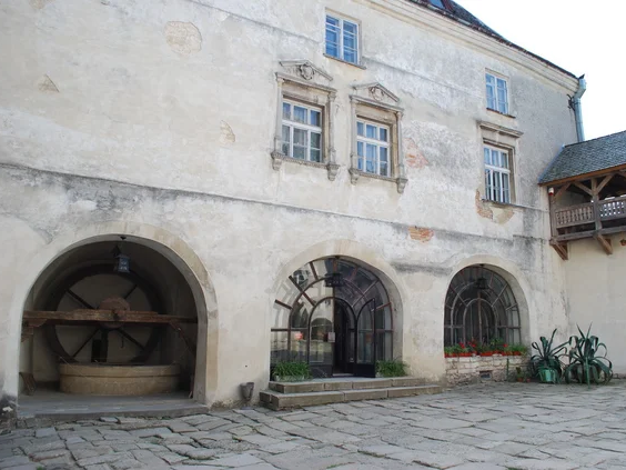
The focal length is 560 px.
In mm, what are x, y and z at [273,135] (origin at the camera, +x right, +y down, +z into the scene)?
(-740, -1876, 10491)

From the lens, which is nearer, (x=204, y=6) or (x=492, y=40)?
(x=204, y=6)

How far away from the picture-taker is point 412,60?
12927 mm

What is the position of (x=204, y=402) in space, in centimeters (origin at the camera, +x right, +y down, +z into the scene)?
(-177, 274, 916)

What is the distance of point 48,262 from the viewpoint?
8132 millimetres

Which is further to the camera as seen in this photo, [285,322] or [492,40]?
[492,40]

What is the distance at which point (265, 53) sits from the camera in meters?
10.7

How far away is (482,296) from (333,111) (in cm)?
606

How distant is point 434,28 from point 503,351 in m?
7.99

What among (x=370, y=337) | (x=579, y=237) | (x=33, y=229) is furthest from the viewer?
(x=579, y=237)

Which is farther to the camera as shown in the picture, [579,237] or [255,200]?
[579,237]

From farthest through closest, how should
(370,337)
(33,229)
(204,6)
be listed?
1. (370,337)
2. (204,6)
3. (33,229)

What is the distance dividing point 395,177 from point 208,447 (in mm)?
7197

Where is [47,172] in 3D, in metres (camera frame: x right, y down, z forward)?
(-3.96, -0.93, 8.34)

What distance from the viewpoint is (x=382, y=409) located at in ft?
30.4

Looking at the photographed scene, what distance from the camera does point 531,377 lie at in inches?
537

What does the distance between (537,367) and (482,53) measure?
26.3 feet

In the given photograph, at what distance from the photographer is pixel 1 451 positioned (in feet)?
21.1

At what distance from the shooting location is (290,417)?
8.58m

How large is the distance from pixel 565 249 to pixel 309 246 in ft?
26.6

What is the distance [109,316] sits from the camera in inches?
376

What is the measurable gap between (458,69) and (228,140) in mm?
6860

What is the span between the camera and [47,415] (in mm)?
7874
